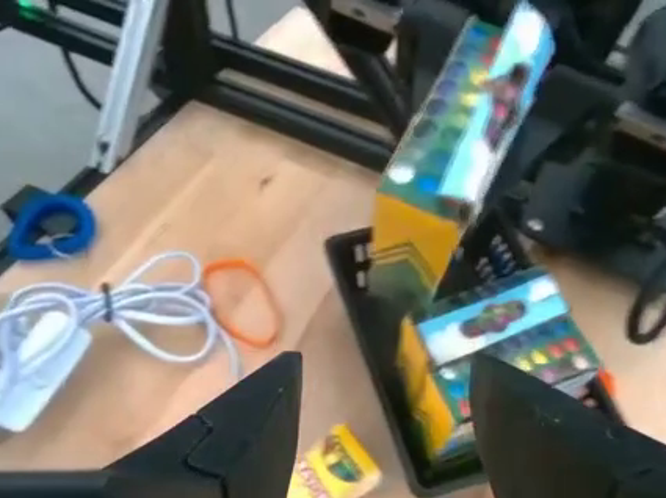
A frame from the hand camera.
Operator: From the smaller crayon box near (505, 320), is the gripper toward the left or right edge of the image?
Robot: left
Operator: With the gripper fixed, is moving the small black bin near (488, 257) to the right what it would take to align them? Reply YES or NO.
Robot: NO
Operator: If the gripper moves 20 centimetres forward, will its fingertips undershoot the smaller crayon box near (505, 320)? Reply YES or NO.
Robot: NO
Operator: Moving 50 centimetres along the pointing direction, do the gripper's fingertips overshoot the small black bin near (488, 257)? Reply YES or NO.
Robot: YES
